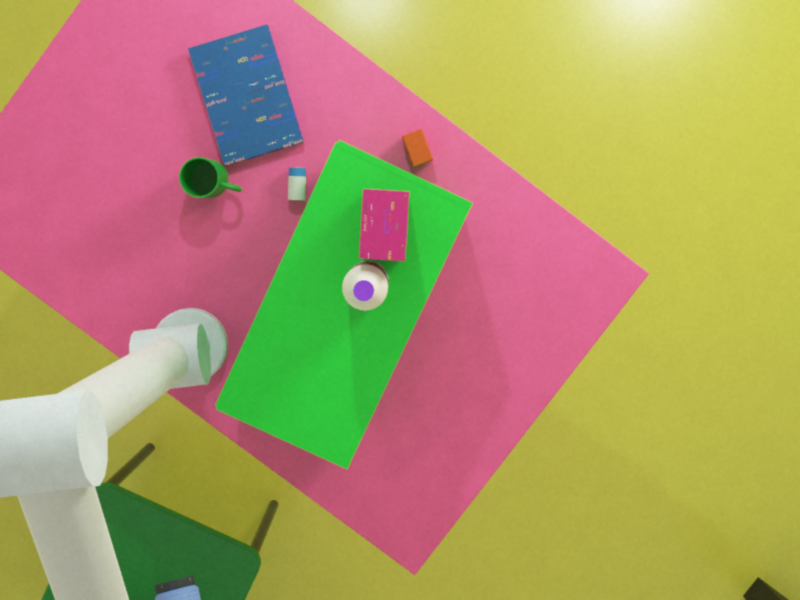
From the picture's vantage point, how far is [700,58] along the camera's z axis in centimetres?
284.9

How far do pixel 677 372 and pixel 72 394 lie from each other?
209.5 cm

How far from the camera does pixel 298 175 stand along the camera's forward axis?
1967 mm

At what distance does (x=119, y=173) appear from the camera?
1.999 meters

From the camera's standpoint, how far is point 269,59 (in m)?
1.957

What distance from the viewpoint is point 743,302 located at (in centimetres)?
290.5

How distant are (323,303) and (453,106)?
1300 millimetres

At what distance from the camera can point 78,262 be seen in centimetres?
201.3

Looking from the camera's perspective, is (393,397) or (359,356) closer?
(359,356)

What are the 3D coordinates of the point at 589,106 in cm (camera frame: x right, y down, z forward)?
(51.5, -52.6, 285.9)

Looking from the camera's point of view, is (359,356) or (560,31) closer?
(359,356)

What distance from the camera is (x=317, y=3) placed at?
283.6 centimetres

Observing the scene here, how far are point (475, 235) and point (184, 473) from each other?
1343 millimetres

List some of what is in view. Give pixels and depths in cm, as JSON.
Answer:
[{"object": "battery", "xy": [296, 183], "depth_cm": 196.8}, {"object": "jar", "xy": [178, 590], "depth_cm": 168.1}]

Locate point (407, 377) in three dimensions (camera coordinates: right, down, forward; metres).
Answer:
(0.014, 0.150, 2.033)

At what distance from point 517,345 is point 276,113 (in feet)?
2.082

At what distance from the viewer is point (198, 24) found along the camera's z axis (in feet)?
6.482

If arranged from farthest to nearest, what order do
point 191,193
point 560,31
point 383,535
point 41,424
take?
1. point 560,31
2. point 383,535
3. point 191,193
4. point 41,424
